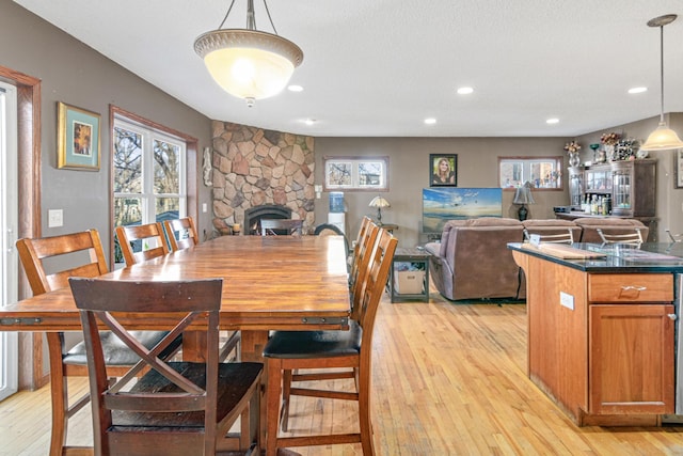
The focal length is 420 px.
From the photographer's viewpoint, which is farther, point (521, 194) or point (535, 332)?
point (521, 194)

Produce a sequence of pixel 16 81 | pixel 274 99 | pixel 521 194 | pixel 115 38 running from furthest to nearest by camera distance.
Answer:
1. pixel 521 194
2. pixel 274 99
3. pixel 115 38
4. pixel 16 81

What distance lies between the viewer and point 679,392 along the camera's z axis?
2078 mm

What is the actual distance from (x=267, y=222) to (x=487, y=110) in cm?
342

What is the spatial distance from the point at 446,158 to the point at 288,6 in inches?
234

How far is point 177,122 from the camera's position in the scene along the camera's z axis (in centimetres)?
507

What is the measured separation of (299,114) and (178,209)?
6.93 feet

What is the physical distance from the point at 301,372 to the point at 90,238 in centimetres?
158

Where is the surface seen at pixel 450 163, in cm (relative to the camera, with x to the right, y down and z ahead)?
(211, -123, 804)

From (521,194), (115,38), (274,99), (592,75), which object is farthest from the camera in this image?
(521,194)

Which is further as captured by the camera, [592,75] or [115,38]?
[592,75]

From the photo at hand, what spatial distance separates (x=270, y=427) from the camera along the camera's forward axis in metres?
1.54

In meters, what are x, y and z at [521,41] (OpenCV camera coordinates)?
(1.34, -1.40, 3.12)

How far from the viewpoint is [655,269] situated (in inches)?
80.8

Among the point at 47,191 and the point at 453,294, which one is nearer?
the point at 47,191

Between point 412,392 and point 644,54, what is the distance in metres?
3.28

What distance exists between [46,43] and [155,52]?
79 centimetres

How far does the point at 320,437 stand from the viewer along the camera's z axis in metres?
1.63

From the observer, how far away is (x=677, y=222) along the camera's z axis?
5.86 m

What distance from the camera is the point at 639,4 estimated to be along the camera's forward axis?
254cm

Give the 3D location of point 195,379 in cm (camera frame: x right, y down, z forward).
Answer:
(-48, 50, 137)

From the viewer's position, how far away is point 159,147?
16.5 ft

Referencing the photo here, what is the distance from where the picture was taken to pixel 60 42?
9.53 ft
